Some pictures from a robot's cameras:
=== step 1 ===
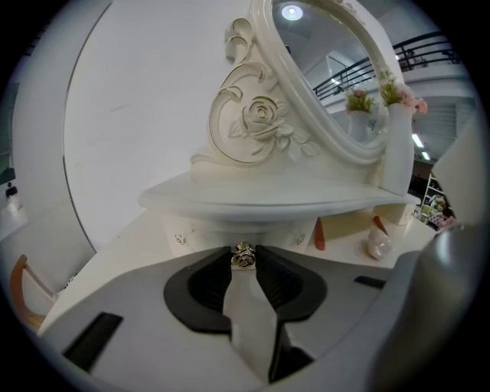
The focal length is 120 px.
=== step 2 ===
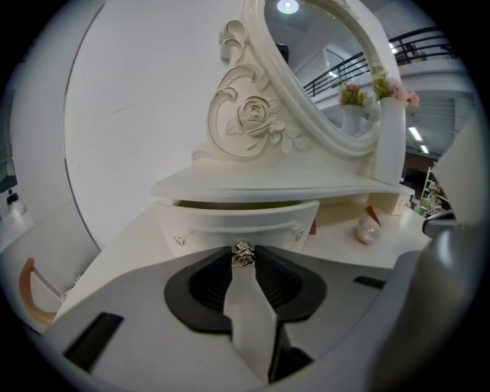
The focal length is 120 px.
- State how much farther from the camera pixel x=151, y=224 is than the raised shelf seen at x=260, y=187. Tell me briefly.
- 7.2 cm.
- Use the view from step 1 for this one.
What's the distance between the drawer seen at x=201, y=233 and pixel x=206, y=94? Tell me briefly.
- I get 21.4 cm.
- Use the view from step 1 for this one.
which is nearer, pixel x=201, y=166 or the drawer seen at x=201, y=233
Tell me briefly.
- It looks like the drawer seen at x=201, y=233 is nearer.
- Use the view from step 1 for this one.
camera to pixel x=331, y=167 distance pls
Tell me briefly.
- About 21.4 cm.
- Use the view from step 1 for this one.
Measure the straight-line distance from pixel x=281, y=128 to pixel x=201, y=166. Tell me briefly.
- My estimate is 15.4 cm.
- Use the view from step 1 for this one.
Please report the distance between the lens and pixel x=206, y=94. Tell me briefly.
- Looks like 15.5 cm.
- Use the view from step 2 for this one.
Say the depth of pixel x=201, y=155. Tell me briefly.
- Roughly 20.0 cm from the viewpoint.
